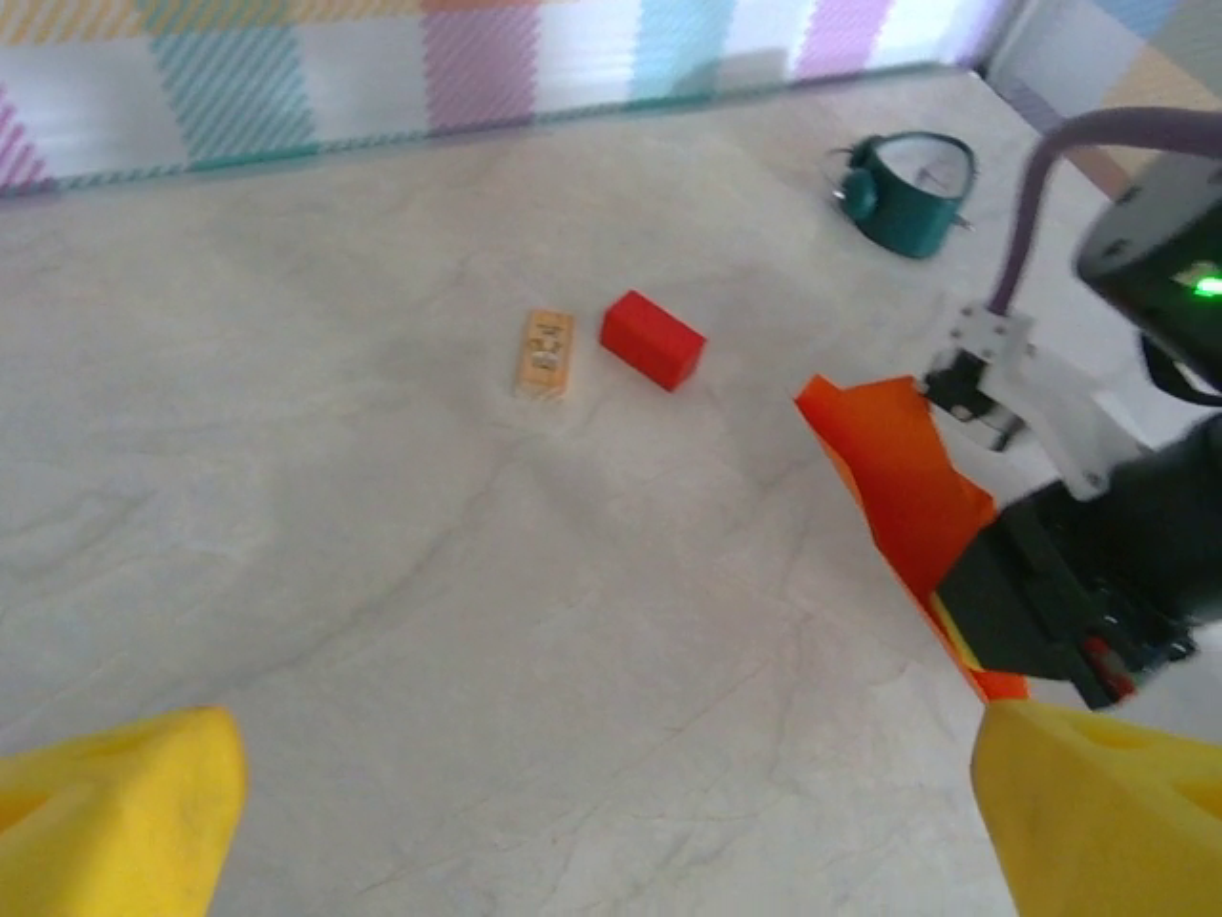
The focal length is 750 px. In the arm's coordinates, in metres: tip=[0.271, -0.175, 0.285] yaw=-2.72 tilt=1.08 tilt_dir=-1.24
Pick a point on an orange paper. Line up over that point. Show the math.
Orange paper: pixel (923, 511)
Where the gripper would land: (499, 914)
Error right in the image ~ 0.160 m
Error up in the image ~ 0.137 m
Image right, in the arm's axes = (cos(yaw), sin(yaw)) = (cos(-2.72), sin(-2.72)) = (-0.912, -0.409)
Image up, in the arm's axes = (-sin(yaw), cos(yaw)) = (0.409, -0.912)
Move = error right * image right + error up * image up = 0.160 * (-0.912, -0.409) + 0.137 * (0.409, -0.912) = (-0.090, -0.190) m
Goal = tip + move = (0.271, -0.175) + (-0.090, -0.190) = (0.181, -0.365) m
Distance to move = sqrt((-0.090)**2 + (-0.190)**2) = 0.210 m
Lined up before moving (within 0.02 m)? 0.210 >= 0.02, so no
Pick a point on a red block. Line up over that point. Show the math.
Red block: pixel (642, 333)
Where the gripper would land: (499, 914)
Error right in the image ~ 0.062 m
Error up in the image ~ 0.298 m
Image right, in the arm's axes = (cos(yaw), sin(yaw)) = (cos(-2.72), sin(-2.72)) = (-0.912, -0.409)
Image up, in the arm's axes = (-sin(yaw), cos(yaw)) = (0.409, -0.912)
Move = error right * image right + error up * image up = 0.062 * (-0.912, -0.409) + 0.298 * (0.409, -0.912) = (0.065, -0.297) m
Goal = tip + move = (0.271, -0.175) + (0.065, -0.297) = (0.336, -0.472) m
Distance to move = sqrt(0.065**2 + (-0.297)**2) = 0.304 m
Lined up before moving (within 0.02 m)? 0.304 >= 0.02, so no
